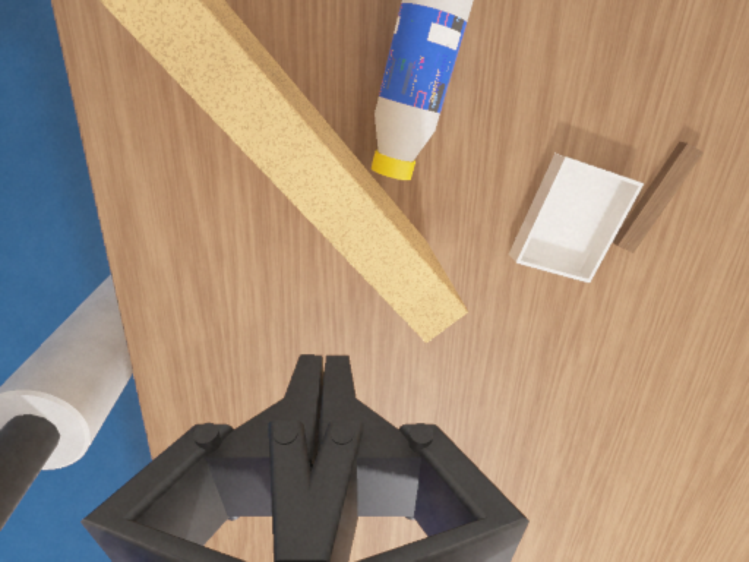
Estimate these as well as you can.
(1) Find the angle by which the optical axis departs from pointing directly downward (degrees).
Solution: about 26 deg
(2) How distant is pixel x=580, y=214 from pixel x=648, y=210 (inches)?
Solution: about 2.2 inches
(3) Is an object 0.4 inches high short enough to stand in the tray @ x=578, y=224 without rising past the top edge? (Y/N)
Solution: Y
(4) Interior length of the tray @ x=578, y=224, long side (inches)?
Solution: about 3.3 inches
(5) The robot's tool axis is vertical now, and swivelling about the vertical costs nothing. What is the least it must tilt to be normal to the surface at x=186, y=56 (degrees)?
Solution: about 0 deg
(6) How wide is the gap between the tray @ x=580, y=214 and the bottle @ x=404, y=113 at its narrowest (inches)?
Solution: about 4.2 inches
